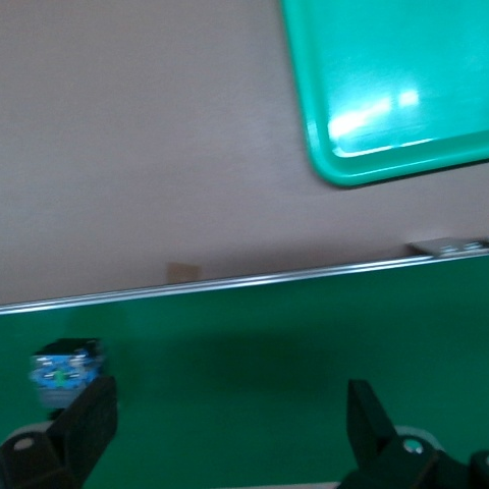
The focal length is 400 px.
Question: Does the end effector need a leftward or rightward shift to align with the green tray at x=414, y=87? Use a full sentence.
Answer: To line up with the green tray at x=414, y=87, the gripper must shift right.

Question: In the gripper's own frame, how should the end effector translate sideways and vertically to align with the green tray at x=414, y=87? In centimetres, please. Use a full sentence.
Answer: The sideways and vertical offset from the gripper's axis to the green tray at x=414, y=87 is 12.8 centimetres to the right and 16.4 centimetres up.

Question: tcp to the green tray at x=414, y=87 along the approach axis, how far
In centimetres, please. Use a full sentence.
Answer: Depth-wise, along the approach, the green tray at x=414, y=87 lies in front of the fingers by 15.2 centimetres.

